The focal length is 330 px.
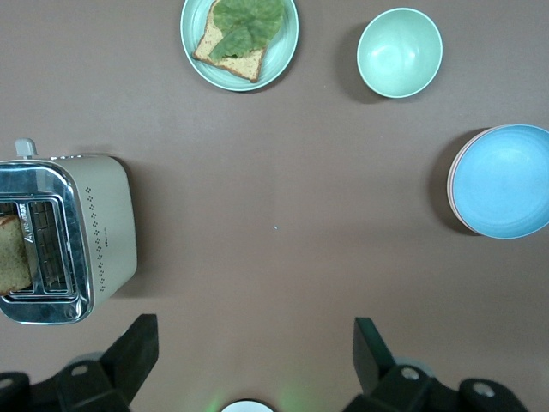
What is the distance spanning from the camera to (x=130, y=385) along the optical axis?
12.4cm

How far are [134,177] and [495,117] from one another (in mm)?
670

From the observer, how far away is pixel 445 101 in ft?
1.92

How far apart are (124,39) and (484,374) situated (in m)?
0.96

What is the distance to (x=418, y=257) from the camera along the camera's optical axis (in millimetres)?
644

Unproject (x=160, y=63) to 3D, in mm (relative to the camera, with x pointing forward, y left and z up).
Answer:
(586, 207, 259)

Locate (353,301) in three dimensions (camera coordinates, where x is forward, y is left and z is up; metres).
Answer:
(0.666, -0.154, -0.185)

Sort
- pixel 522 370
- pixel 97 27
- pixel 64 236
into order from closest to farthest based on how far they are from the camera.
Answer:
pixel 64 236, pixel 97 27, pixel 522 370

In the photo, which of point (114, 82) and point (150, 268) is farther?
point (150, 268)

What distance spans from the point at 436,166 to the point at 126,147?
57.5cm

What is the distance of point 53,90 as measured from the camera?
1.970 ft

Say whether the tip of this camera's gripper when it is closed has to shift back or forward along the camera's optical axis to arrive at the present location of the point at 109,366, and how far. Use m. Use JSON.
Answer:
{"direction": "back", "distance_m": 0.050}

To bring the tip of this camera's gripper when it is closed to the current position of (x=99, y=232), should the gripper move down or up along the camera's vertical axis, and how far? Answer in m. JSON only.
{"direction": "up", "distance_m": 0.027}

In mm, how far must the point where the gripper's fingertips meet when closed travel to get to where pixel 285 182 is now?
473

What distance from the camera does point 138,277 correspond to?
67.0cm

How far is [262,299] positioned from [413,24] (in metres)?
0.56

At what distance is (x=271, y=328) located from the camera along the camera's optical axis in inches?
26.93

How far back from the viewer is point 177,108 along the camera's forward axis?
1.975 ft

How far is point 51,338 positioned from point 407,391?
830 millimetres

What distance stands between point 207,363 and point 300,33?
26.53 inches

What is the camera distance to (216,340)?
0.69 m

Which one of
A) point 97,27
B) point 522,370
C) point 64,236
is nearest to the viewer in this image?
point 64,236

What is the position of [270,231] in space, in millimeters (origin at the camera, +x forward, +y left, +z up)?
(643, 13, -42)

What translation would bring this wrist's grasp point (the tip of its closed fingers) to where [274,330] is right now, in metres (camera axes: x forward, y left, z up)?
(0.520, -0.004, -0.188)

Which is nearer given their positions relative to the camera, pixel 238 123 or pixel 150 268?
pixel 238 123

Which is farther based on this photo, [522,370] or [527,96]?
[522,370]

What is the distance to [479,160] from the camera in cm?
59.0
